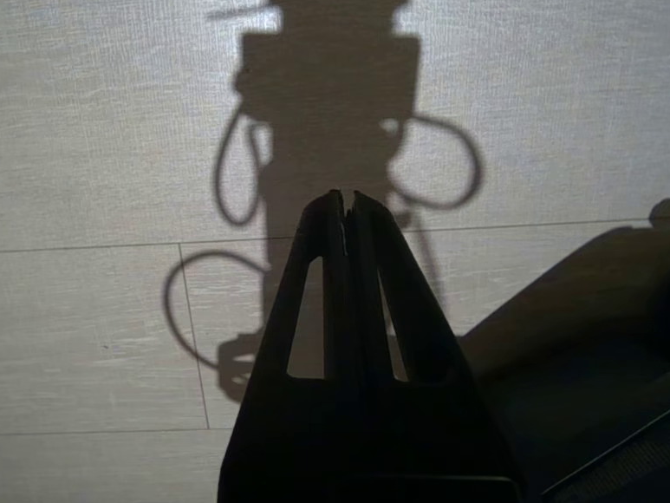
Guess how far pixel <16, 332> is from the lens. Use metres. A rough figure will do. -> It's roughly 0.49 metres from the lens.
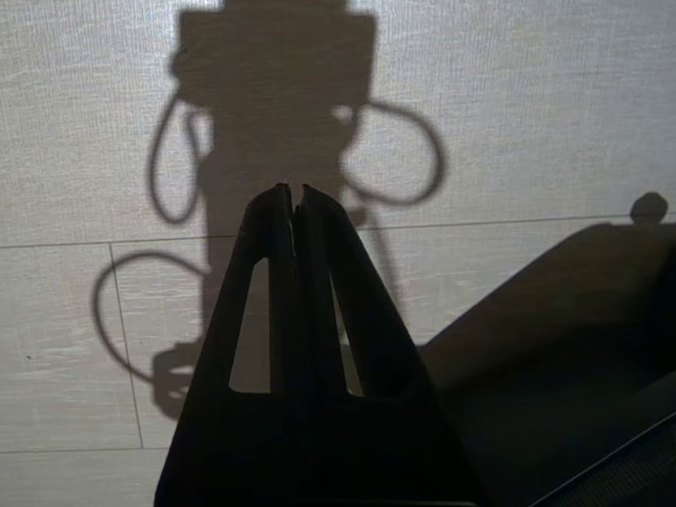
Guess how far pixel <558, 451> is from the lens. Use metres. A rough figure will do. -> It's roughly 0.36 metres from the lens.
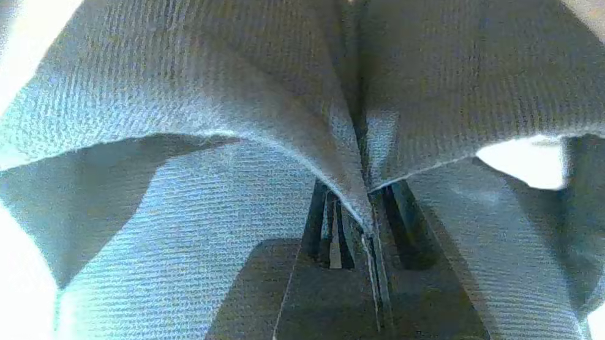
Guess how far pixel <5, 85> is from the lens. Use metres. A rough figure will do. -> It's roughly 0.29 metres from the lens.
